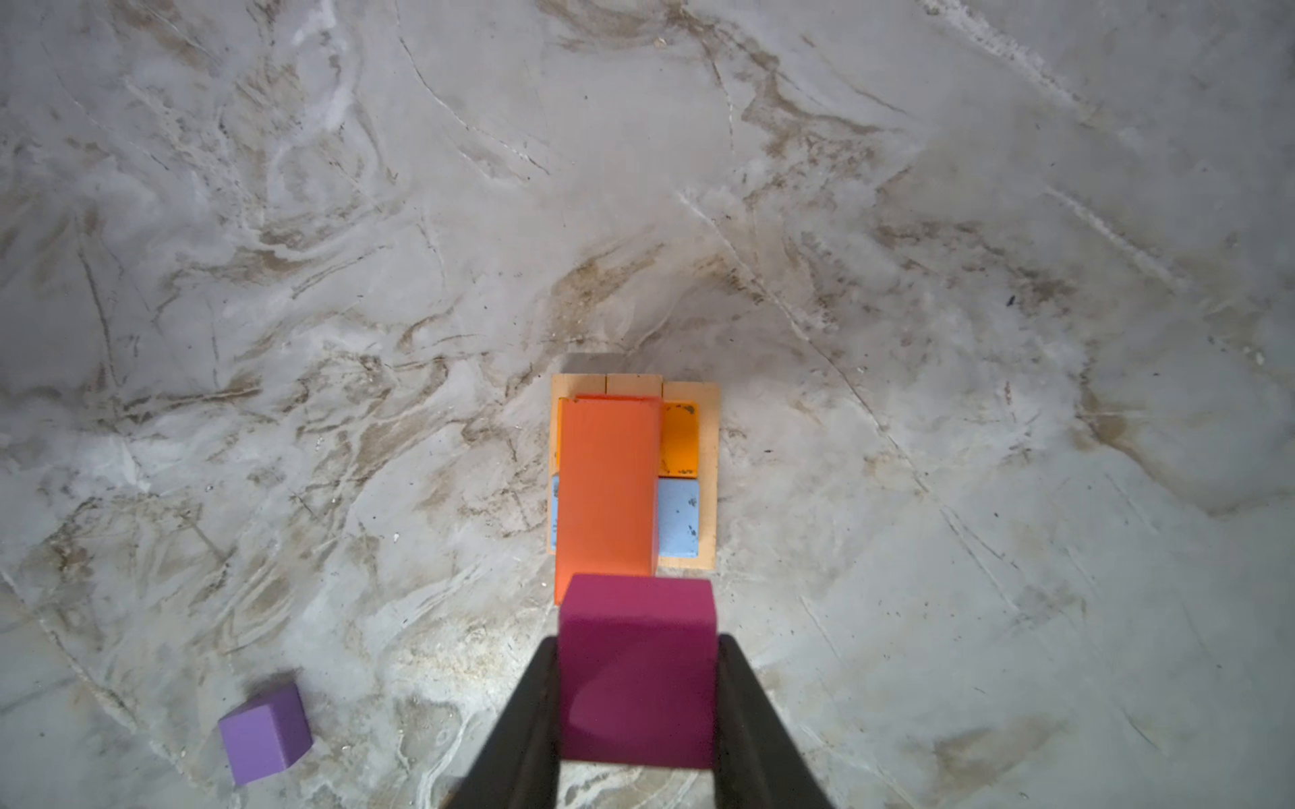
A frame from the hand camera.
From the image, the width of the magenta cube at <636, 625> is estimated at 1 in.
